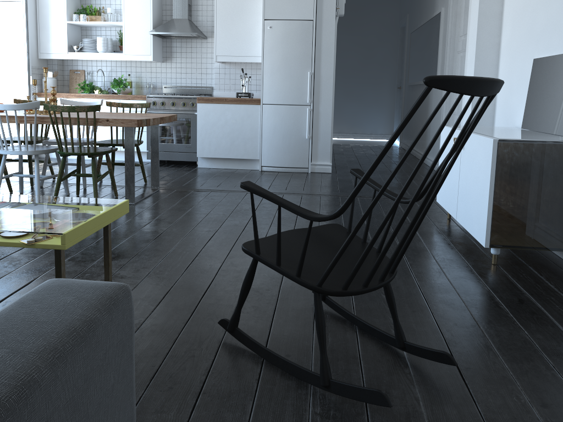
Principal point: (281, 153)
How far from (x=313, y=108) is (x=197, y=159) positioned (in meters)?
1.60

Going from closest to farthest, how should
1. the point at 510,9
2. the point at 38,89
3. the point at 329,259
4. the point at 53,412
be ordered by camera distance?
1. the point at 53,412
2. the point at 329,259
3. the point at 510,9
4. the point at 38,89

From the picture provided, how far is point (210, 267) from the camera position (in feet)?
8.60

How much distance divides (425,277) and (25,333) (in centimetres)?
210

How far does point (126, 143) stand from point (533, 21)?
325 cm

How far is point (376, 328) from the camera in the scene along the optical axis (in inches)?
74.9

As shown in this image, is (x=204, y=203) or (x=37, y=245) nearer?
(x=37, y=245)

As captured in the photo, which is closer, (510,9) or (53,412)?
(53,412)

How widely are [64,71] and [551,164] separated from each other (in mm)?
7410

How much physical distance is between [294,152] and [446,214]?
7.47 ft

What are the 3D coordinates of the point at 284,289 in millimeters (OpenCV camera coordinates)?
(15, 663, 2358)

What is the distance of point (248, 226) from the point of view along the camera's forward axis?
3.45 m

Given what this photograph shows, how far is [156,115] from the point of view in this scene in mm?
4526

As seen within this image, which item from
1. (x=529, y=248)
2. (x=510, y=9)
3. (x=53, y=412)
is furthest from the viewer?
(x=510, y=9)

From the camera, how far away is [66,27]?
21.0 feet

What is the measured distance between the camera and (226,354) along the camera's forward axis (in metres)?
1.76

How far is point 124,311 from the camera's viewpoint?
113 centimetres

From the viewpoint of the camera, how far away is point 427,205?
5.11ft

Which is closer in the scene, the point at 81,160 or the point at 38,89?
the point at 81,160

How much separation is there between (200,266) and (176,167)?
11.7 ft

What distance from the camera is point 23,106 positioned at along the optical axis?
148 inches

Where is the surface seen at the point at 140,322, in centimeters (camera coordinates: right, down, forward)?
(-58, 69, 198)

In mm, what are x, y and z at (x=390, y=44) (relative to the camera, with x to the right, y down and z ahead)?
(2328, -2316, 10326)
